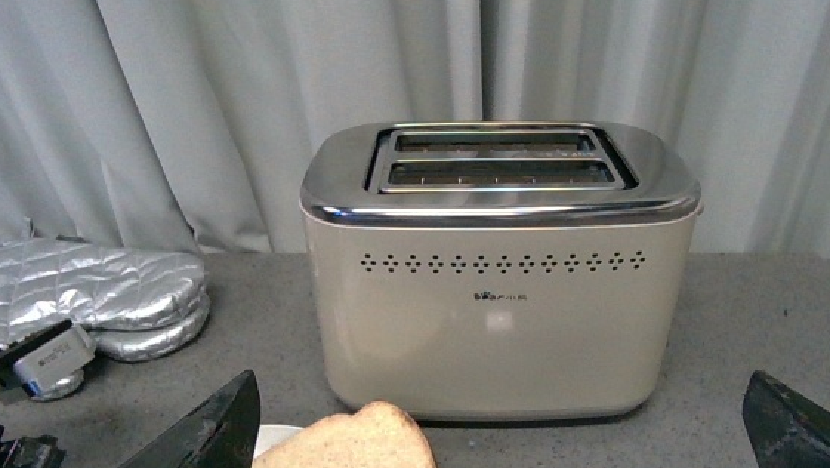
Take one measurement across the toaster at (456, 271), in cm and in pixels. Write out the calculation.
True span ≈ 23.3 cm
Opposite edges: (312, 271), (682, 271)
Apparent span = 682 − 312 = 370 px
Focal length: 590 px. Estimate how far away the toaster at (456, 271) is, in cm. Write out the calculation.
Depth = focal length × true span / apparent span = 590 × 23.3 / 370 = 37.2 cm
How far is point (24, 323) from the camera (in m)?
0.49
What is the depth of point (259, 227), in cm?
64.6
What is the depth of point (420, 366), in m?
0.40
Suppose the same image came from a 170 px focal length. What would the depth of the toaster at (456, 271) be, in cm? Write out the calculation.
Depth = focal length × true span / apparent span = 170 × 23.3 / 370 = 10.7 cm
